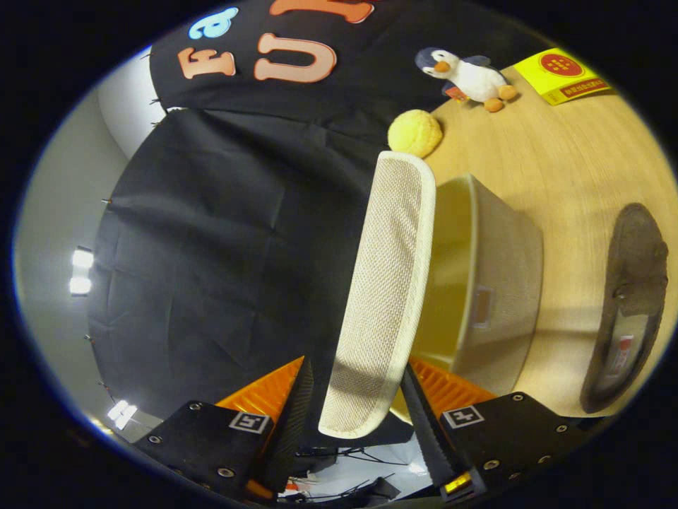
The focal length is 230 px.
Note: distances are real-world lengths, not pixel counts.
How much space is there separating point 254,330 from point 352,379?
0.840m

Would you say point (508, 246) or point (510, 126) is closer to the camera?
point (508, 246)

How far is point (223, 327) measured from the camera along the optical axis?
2.647ft

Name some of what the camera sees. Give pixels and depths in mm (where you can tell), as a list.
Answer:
- lid (385, 283): 125 mm
- yellow ball (414, 133): 489 mm
- dark shoe (631, 296)
- wooden bench (570, 170)
- storage box (493, 283): 169 mm
- toy penguin (467, 74)

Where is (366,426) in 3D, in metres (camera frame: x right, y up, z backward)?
(0.016, -0.125, -0.107)

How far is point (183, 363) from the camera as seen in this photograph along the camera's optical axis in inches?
28.84

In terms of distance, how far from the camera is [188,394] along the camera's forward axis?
0.711 meters

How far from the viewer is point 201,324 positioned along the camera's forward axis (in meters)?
0.784

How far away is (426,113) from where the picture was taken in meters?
0.476

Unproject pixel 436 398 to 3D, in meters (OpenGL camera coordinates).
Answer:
(0.044, -0.076, -0.081)

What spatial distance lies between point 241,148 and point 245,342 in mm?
956

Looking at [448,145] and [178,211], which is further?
[178,211]

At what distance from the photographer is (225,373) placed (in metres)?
0.779

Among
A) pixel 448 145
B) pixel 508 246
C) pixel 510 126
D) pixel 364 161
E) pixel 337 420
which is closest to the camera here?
pixel 337 420

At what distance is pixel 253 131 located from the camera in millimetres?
889

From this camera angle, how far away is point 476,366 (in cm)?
15.4

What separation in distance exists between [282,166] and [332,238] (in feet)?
1.433

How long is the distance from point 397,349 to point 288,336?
852 mm
